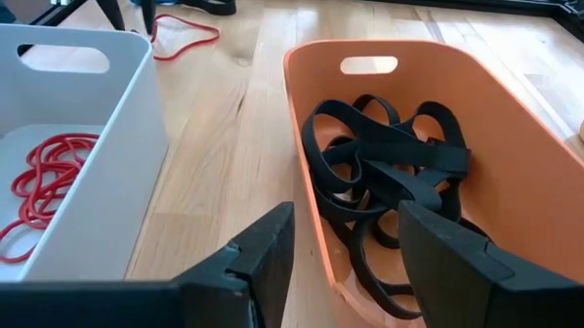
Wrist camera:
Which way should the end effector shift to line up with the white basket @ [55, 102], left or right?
left
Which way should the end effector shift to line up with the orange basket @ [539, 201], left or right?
right
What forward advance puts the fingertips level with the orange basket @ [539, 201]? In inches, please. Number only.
3.0
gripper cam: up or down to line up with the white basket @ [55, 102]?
up
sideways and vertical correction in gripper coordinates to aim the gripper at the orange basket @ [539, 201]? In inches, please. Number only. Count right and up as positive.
5.0, -1.3
